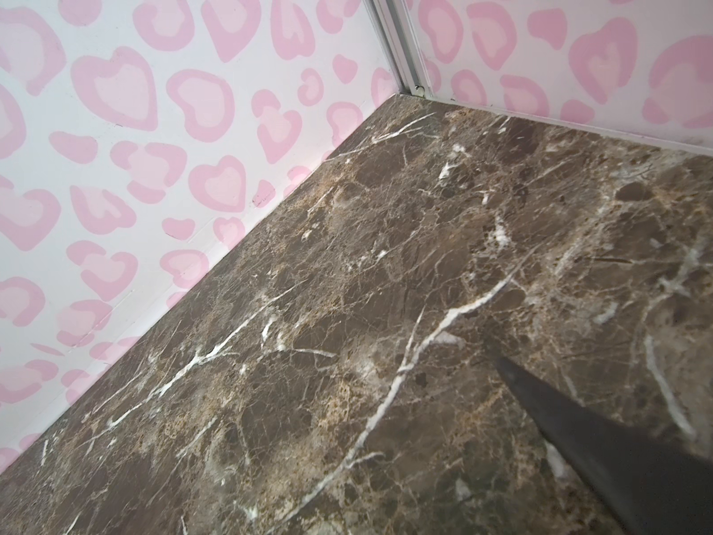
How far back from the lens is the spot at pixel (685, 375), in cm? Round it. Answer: 14 centimetres
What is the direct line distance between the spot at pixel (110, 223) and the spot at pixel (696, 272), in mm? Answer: 552 millimetres
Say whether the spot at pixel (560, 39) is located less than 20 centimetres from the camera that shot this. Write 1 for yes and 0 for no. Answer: 0
